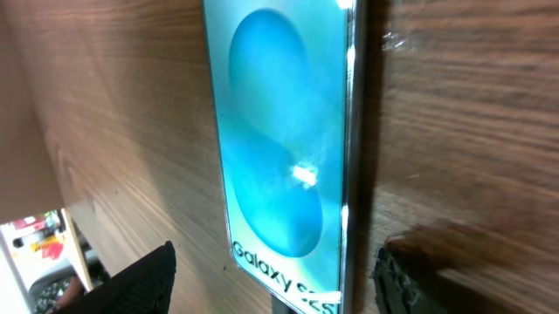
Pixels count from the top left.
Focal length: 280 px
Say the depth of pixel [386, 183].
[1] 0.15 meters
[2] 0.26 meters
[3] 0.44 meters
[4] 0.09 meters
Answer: [4] 0.09 meters
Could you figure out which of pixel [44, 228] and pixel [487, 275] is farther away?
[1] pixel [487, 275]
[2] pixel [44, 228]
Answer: [2] pixel [44, 228]
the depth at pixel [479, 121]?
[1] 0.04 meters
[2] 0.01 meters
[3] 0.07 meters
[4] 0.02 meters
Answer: [3] 0.07 meters
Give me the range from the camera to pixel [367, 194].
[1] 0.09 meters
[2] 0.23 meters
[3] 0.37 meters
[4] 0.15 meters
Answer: [1] 0.09 meters
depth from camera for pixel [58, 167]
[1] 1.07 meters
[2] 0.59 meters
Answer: [2] 0.59 meters
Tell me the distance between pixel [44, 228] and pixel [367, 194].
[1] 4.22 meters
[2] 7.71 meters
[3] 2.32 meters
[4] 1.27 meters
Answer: [3] 2.32 meters
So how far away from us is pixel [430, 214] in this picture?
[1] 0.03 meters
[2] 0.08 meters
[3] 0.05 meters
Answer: [2] 0.08 meters
